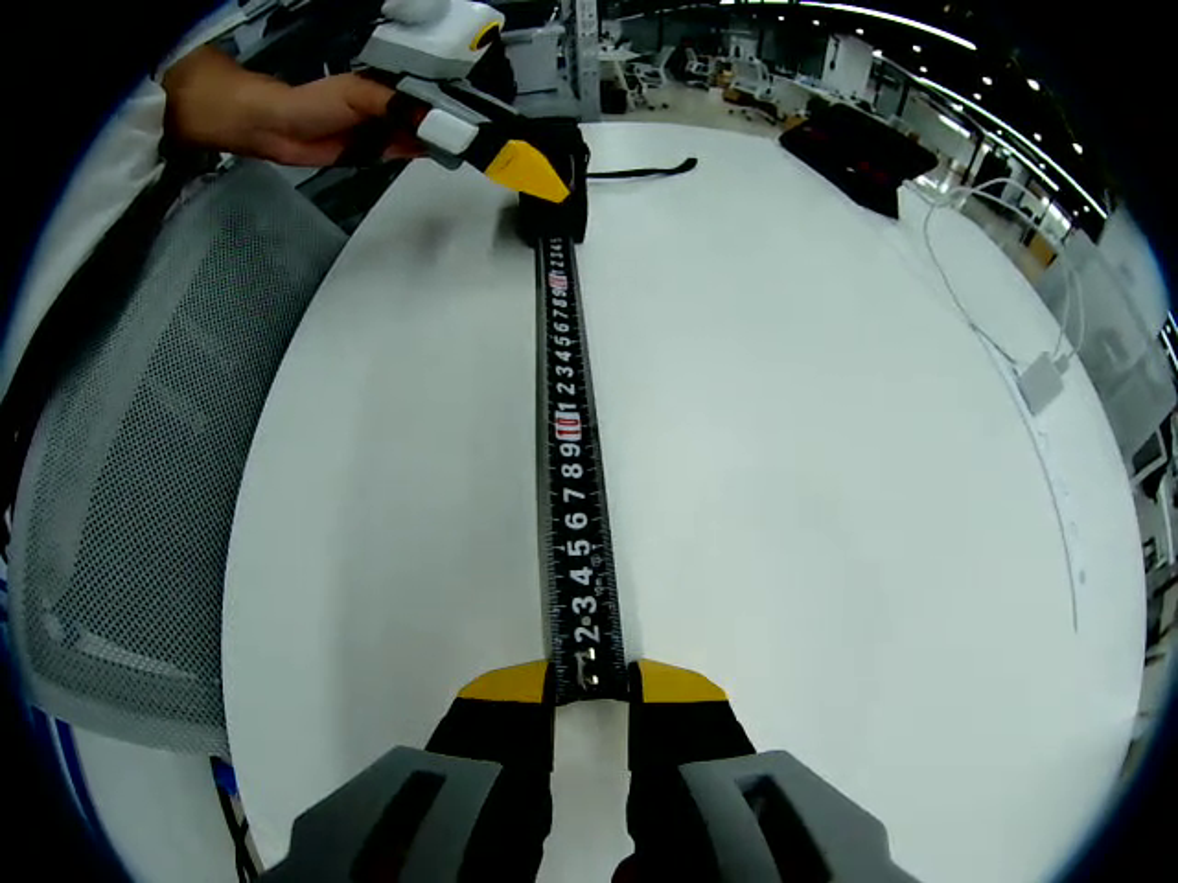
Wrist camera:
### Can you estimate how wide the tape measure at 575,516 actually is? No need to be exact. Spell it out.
twenty-three millimetres

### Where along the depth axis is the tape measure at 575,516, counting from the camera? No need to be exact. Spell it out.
one hundred thirty-four millimetres

